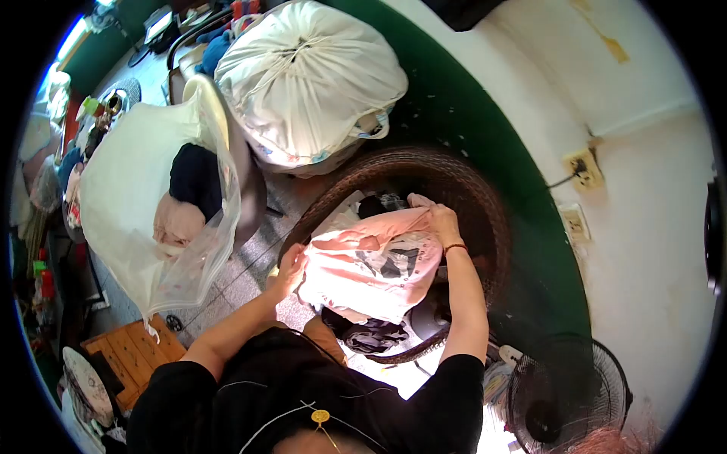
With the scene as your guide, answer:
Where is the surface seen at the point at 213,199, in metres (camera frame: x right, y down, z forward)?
(-0.447, -0.106, 0.564)

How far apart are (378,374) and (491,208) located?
1146mm

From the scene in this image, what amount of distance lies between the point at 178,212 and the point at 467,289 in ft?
2.58

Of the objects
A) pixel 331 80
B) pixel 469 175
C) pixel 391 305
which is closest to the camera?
pixel 331 80

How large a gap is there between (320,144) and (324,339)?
53.6 cm

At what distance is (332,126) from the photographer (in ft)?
1.72

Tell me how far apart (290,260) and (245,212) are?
0.30m

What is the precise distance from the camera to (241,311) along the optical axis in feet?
1.22

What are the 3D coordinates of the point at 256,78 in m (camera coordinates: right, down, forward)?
(-0.268, -0.377, 0.417)

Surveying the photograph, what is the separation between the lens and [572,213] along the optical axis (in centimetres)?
42.6

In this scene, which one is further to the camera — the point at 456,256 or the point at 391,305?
the point at 391,305

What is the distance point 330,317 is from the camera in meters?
0.78

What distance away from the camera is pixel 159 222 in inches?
20.31

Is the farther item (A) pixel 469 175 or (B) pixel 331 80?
(A) pixel 469 175

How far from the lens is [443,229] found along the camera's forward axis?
52.2 cm

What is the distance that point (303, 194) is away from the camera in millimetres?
1224

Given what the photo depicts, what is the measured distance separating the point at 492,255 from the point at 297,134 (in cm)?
63.3

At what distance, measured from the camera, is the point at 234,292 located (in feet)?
3.90

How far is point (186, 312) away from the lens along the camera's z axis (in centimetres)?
113.3

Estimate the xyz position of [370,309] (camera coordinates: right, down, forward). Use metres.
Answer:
(0.007, 0.235, 0.717)

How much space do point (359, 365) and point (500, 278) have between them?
1.06m

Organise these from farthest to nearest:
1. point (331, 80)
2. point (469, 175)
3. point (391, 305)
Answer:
point (391, 305), point (469, 175), point (331, 80)
